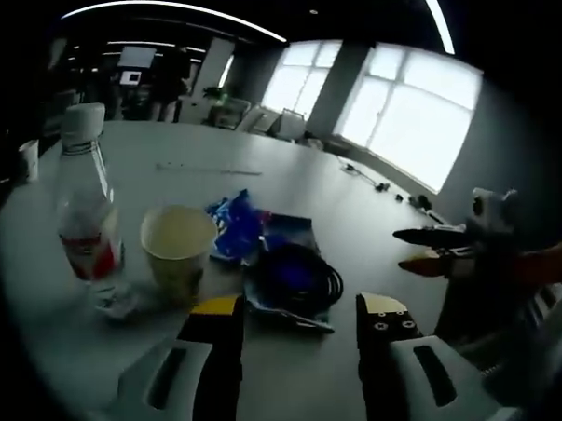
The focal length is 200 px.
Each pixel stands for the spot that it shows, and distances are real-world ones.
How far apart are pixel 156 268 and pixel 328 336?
7.49 inches

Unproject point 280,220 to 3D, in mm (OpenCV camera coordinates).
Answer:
(-1, 17, 340)

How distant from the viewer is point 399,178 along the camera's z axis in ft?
6.558

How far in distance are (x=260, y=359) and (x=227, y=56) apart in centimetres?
588.5

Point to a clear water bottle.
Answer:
(88,217)

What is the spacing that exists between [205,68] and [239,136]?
4.732 m

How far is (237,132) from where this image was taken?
1017 millimetres

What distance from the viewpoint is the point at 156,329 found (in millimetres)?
131

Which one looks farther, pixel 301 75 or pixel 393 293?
pixel 301 75

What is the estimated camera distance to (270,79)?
145.69 inches

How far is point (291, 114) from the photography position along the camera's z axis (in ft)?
7.244

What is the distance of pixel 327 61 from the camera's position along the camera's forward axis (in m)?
2.714

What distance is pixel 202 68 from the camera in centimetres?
380.6

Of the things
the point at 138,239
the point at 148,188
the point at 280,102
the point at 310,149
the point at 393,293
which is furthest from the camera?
the point at 280,102

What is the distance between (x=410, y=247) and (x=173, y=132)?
0.942 metres

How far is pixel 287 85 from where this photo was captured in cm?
344.4

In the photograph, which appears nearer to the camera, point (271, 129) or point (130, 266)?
point (130, 266)

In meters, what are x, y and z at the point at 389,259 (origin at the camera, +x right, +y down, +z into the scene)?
(0.242, 0.110, 0.388)
